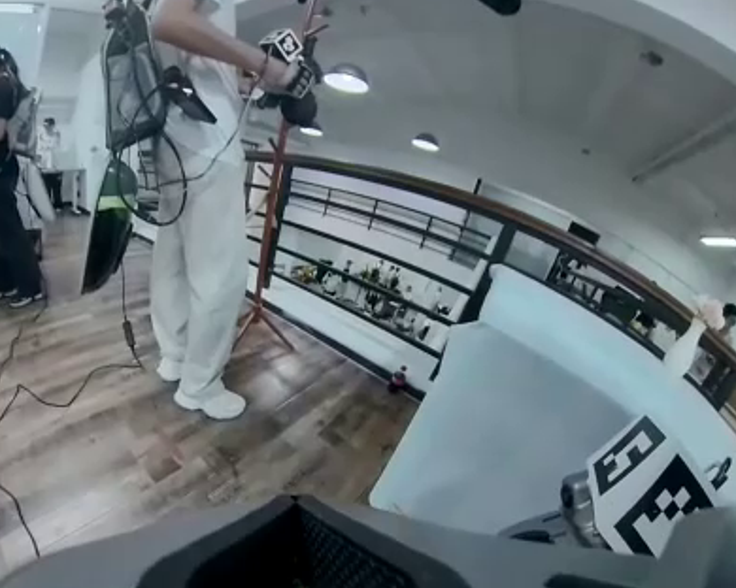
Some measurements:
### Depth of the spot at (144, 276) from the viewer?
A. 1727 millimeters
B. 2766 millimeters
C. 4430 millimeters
A. 1727 millimeters

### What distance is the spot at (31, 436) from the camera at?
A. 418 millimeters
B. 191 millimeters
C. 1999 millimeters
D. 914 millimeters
A. 418 millimeters

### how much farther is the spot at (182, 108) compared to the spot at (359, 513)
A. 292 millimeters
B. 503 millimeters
B. 503 millimeters

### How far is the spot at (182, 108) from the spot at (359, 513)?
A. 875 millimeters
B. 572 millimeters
A. 875 millimeters

